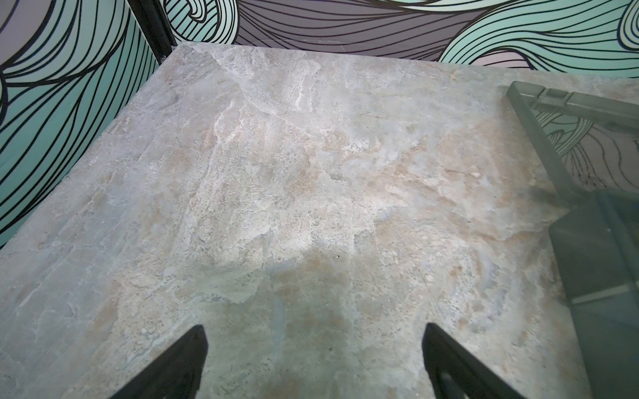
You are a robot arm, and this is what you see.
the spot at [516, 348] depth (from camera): 0.144 metres
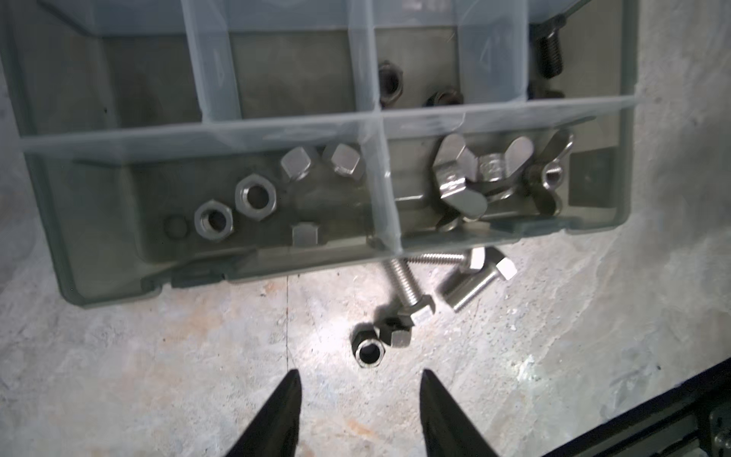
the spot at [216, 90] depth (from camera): 0.119 metres
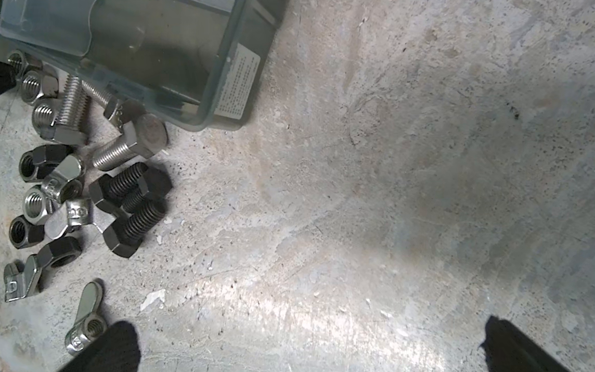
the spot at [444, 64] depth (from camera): 0.169 metres
